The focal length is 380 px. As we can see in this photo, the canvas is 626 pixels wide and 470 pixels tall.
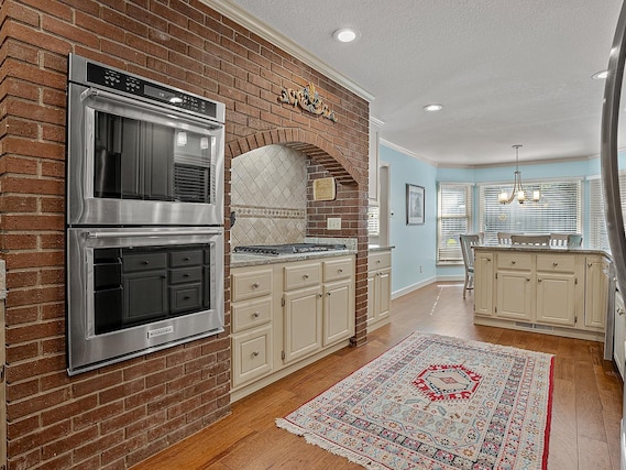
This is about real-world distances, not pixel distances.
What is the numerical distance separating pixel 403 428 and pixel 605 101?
1829mm

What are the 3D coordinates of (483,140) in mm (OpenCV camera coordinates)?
(2516, -1394, 5517)

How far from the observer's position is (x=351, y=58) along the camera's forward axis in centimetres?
290

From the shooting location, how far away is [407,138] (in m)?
5.45

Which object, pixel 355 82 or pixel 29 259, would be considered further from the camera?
pixel 355 82

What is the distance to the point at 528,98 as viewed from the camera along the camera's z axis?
12.1ft

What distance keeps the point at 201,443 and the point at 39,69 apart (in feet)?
6.11

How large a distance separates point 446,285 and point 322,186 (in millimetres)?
4361

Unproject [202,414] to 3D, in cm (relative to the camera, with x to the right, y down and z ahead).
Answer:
(-61, 100, 210)

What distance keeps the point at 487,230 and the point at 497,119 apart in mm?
3696

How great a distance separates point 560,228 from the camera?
695 cm

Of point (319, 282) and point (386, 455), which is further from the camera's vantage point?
point (319, 282)

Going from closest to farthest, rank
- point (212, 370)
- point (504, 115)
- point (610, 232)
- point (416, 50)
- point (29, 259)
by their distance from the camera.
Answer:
point (610, 232)
point (29, 259)
point (212, 370)
point (416, 50)
point (504, 115)

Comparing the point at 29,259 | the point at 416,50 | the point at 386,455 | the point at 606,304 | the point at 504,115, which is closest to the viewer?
the point at 29,259

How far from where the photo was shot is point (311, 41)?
264 cm

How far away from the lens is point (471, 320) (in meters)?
4.46

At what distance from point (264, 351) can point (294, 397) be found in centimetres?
36

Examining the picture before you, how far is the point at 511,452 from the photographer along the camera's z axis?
185 centimetres

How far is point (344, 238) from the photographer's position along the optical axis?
3.56 m

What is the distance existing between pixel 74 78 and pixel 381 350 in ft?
9.71

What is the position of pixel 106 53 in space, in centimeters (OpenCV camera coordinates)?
(-91, -80, 167)

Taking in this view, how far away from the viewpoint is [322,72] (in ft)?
10.0

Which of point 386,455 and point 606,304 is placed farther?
point 606,304
